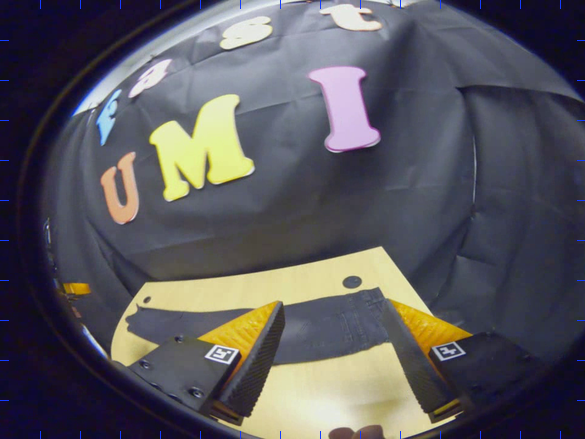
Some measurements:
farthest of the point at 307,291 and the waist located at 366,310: The point at 307,291.
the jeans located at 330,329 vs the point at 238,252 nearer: The jeans located at 330,329.
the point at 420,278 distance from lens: 26 inches.
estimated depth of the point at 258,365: 3 inches.
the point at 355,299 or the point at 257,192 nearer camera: The point at 355,299.
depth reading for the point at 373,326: 12 inches.
